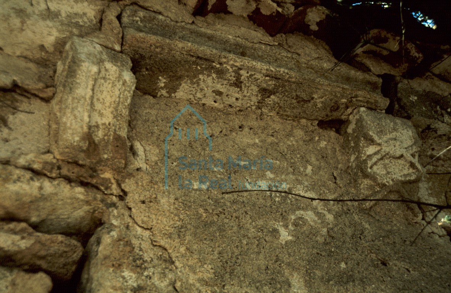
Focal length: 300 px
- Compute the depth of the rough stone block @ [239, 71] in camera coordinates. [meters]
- 1.109 meters
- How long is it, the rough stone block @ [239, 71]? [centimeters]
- 101.0 centimeters
